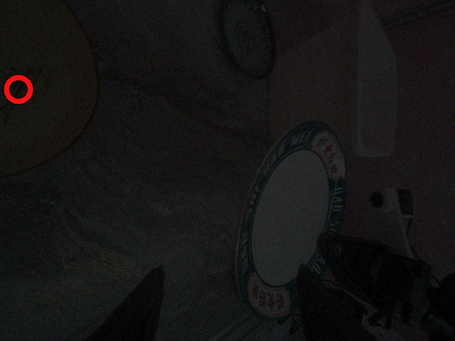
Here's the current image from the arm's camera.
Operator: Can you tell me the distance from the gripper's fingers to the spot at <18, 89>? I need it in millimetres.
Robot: 237 mm.
